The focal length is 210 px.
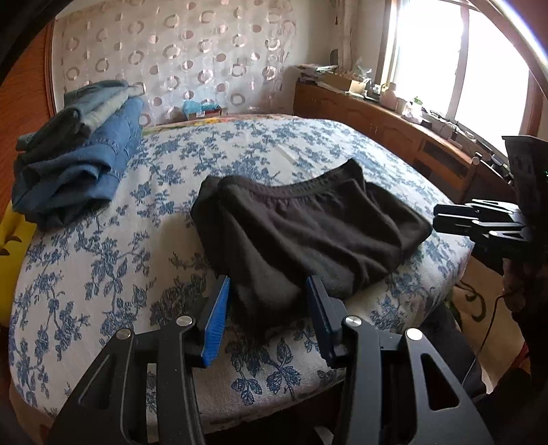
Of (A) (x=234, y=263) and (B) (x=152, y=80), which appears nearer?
(A) (x=234, y=263)

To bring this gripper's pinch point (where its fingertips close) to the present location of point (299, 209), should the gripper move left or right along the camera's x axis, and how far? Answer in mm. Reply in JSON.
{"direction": "right", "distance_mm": 27}

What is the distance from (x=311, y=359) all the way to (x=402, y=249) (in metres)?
0.124

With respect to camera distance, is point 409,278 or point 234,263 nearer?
point 234,263

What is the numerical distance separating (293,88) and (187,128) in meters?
1.974

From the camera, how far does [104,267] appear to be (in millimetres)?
141

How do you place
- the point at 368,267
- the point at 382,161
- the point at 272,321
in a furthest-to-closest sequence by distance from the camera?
the point at 382,161 > the point at 368,267 > the point at 272,321

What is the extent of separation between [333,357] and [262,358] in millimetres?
65

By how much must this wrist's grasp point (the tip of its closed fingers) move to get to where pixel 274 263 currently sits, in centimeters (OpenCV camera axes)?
(0.4, -1.4, 0.0)

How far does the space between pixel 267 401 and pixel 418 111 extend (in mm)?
1761

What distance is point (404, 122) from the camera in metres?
1.024

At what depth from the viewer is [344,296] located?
13.6cm

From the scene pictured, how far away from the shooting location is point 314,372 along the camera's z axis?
106mm

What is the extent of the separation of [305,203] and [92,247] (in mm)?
214

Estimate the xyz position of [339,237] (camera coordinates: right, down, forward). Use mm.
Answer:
(58, 5, 167)

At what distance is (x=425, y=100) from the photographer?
110.4 centimetres

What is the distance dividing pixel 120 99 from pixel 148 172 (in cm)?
12.9

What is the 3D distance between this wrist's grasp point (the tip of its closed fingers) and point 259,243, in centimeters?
2.8

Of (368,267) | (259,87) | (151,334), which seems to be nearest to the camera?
(151,334)

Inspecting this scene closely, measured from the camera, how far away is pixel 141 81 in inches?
47.07

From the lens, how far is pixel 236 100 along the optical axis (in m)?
1.707

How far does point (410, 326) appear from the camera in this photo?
130mm

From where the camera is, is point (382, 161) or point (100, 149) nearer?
point (100, 149)

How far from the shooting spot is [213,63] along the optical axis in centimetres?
137.5

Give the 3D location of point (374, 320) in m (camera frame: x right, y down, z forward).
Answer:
(0.078, 0.067, 0.133)

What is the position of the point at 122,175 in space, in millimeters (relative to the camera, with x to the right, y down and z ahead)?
(-201, -75, 233)

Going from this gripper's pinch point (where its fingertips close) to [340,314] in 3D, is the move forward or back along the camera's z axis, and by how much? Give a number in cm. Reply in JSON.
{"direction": "back", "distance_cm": 5.0}
